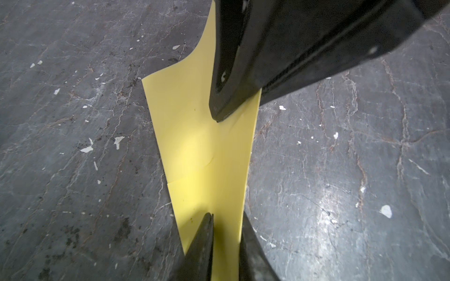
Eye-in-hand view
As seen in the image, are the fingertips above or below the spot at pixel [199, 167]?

below

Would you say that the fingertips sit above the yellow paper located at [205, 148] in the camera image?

no

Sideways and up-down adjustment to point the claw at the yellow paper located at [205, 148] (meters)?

left 0.014, up 0.022

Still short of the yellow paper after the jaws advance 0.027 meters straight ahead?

yes

